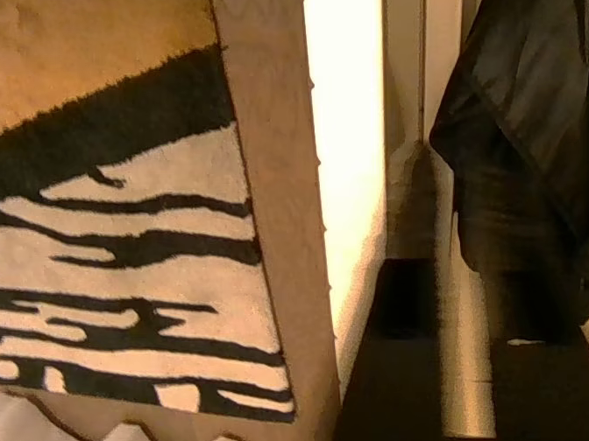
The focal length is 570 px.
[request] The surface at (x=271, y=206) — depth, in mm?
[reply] 682 mm
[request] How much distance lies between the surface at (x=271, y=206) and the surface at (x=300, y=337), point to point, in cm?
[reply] 20.9 cm
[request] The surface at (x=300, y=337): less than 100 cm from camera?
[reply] Yes
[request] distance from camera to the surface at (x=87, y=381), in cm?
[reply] 98.8 cm
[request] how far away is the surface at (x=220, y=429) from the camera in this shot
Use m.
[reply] 0.960 m
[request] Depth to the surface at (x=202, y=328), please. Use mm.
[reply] 833 mm
